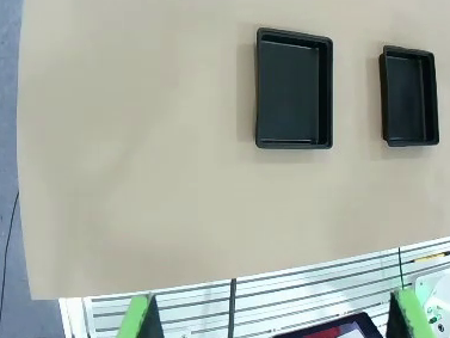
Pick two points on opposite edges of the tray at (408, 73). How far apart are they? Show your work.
True size: about 18.9 cm
Edges: (407, 49), (411, 145)
Size in pixels = sqrt((411 - 407)^2 + (145 - 49)^2) = 96 px
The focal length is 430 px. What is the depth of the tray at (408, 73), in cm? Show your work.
Depth = focal length * true size / size in pixels = 430 * 18.9 / 96 = 84.7 cm
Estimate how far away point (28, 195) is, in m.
0.532
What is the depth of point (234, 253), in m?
0.674
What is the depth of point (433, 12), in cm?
85.8
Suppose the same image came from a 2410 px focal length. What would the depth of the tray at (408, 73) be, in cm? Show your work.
Depth = focal length * true size / size in pixels = 2410 * 18.9 / 96 = 474.5 cm
